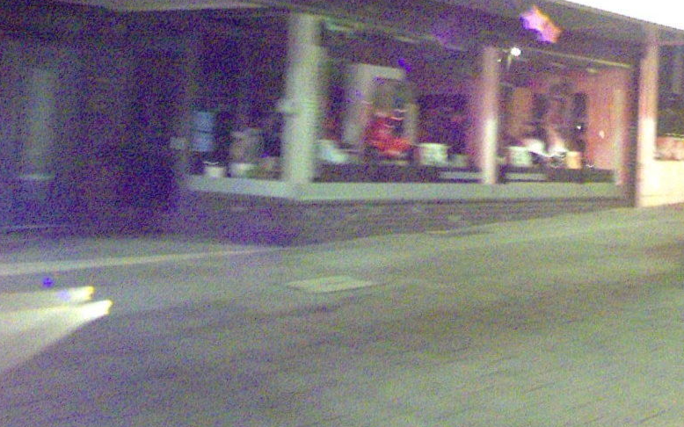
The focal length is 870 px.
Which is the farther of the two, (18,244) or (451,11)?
(451,11)

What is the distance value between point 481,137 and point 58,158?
563 centimetres

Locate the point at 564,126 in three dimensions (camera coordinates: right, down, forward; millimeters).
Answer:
(3617, -1382, 14301)

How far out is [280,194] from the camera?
9537 millimetres

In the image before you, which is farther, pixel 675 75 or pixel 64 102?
pixel 675 75

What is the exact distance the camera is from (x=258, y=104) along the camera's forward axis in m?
16.7

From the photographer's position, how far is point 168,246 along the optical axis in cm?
866

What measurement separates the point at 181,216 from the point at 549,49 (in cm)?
583

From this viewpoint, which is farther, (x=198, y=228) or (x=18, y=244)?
(x=198, y=228)

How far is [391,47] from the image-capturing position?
17487 mm

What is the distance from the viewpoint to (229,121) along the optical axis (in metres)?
17.4

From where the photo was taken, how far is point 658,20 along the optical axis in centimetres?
1208

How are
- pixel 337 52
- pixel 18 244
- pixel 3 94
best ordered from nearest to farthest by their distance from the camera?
pixel 18 244
pixel 3 94
pixel 337 52

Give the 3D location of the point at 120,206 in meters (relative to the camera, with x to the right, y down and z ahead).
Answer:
(-3.26, -0.09, 12.79)

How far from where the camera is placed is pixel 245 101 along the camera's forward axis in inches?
610

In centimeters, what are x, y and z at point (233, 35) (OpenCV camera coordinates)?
(-182, -287, 1436)

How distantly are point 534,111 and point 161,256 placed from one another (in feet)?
24.1

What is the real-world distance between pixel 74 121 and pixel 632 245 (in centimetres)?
658

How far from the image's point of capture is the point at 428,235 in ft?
33.7

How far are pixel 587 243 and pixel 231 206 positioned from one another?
4027mm

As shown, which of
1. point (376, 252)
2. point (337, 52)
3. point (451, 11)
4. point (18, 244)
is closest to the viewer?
point (18, 244)

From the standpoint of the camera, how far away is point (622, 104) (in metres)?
14.3

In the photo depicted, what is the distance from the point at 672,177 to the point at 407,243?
23.9 feet
